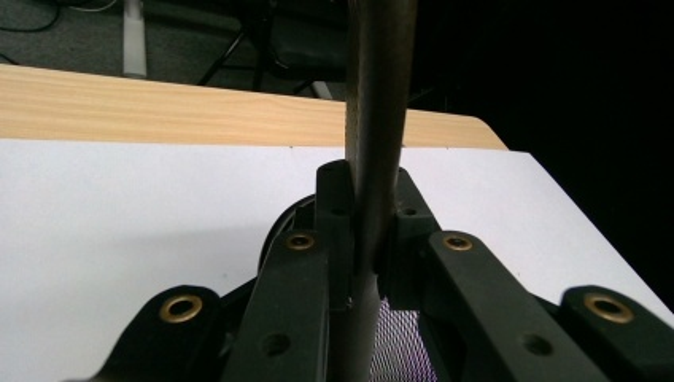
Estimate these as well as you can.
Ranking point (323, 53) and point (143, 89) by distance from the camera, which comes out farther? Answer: Point (323, 53).
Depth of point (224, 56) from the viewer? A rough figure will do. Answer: Approx. 1036 millimetres.
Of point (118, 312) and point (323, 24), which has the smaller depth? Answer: Point (118, 312).
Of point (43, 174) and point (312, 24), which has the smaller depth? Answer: Point (43, 174).
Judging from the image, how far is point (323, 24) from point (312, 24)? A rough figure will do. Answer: Approx. 47 millimetres.
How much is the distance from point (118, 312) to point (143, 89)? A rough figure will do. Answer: Approx. 207 millimetres.
